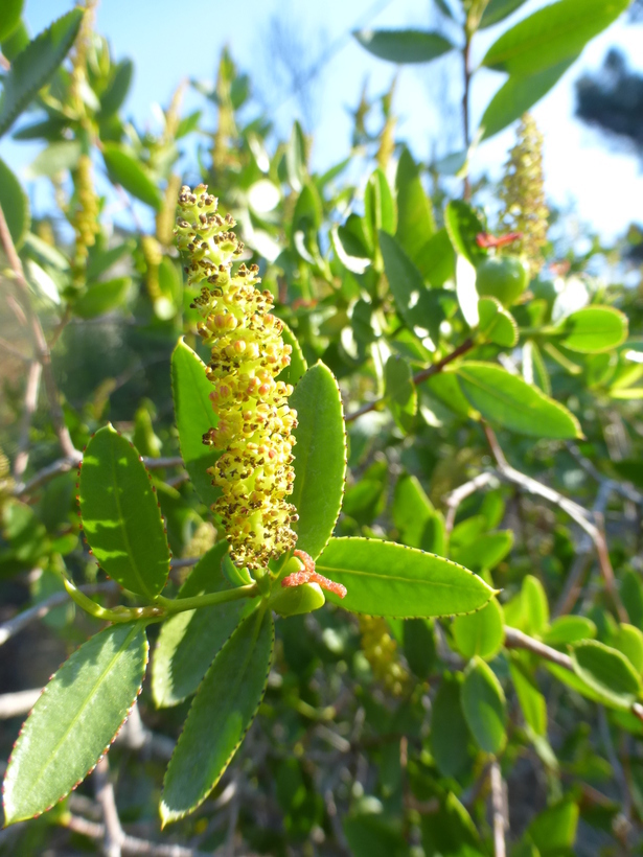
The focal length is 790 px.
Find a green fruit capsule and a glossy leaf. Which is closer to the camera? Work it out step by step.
Green fruit capsule: pixel (502, 279), depth ≈ 13.3 cm
Glossy leaf: pixel (220, 716), depth ≈ 9.2 cm
Depths: 9.2 < 13.3
Closer: glossy leaf
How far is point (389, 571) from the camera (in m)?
0.094
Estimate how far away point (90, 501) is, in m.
0.096
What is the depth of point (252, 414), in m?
0.090
